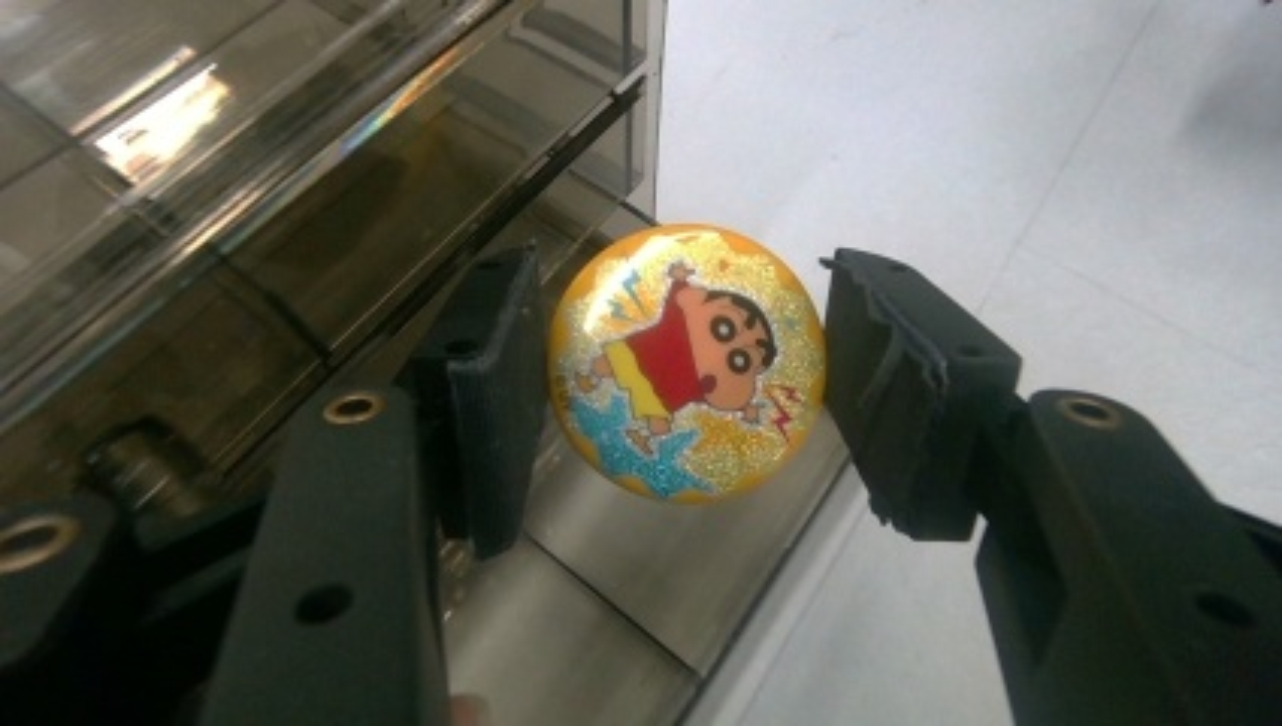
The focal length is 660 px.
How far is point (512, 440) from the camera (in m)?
0.086
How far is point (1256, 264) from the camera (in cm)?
19.2
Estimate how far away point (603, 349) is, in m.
0.098
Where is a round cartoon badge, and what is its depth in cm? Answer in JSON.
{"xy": [687, 334], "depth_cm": 9.7}
